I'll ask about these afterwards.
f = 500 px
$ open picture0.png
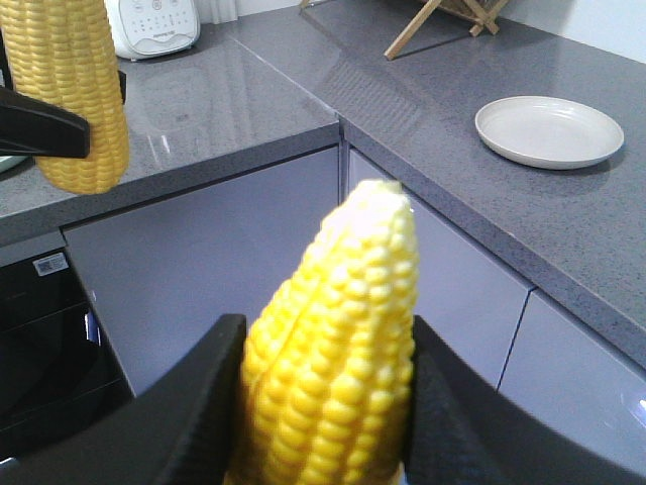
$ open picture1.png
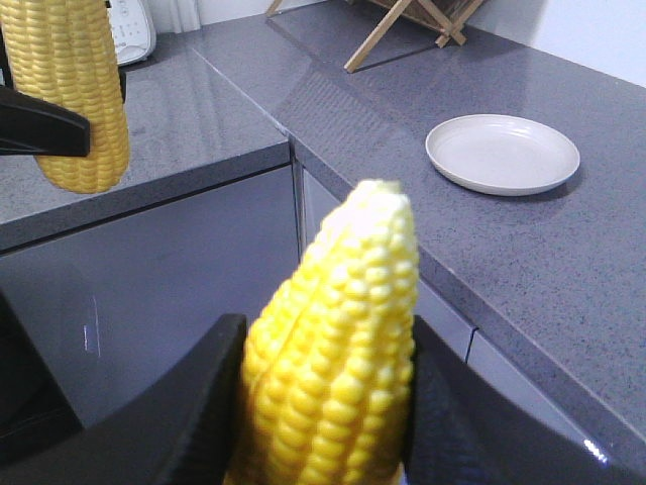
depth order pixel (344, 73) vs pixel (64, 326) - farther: Pixel (344, 73)
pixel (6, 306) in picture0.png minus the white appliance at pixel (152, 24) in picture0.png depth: -304 mm
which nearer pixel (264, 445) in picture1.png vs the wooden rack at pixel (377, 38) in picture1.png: Pixel (264, 445) in picture1.png
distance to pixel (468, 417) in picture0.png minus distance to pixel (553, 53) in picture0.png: -985 mm
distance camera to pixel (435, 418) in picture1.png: 86 mm
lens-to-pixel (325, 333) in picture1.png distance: 92 mm
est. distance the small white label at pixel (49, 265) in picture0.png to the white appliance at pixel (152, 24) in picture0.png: 559 mm
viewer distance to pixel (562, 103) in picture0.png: 822 mm
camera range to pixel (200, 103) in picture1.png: 923 mm
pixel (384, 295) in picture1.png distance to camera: 91 mm
